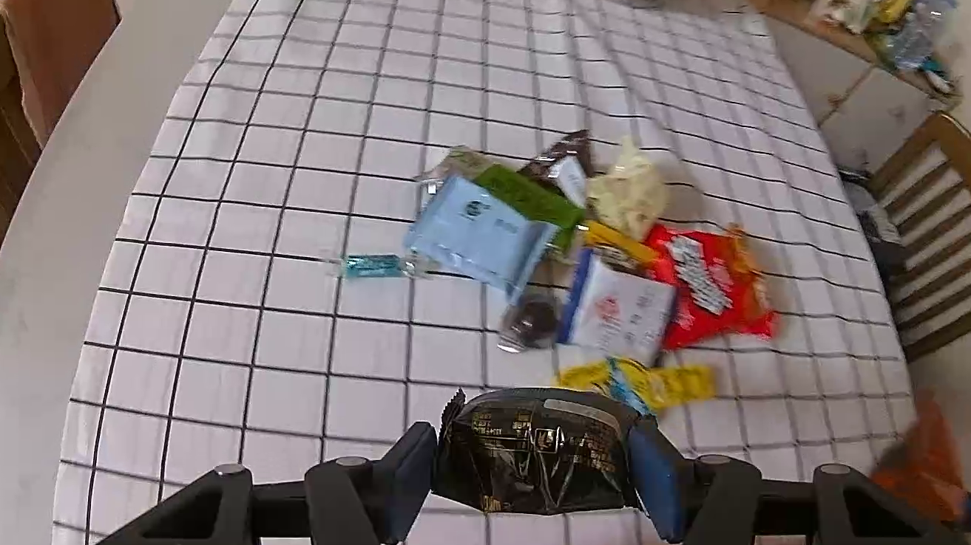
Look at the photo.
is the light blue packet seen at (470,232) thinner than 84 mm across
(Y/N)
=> Y
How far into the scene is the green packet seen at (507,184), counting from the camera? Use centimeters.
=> 38.5 cm
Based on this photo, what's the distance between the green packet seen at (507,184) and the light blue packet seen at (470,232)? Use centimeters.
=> 5.3 cm
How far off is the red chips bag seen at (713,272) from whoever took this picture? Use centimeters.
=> 38.8 cm
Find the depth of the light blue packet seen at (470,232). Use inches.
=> 14.0 in
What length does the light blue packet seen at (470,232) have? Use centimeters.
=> 8.4 cm
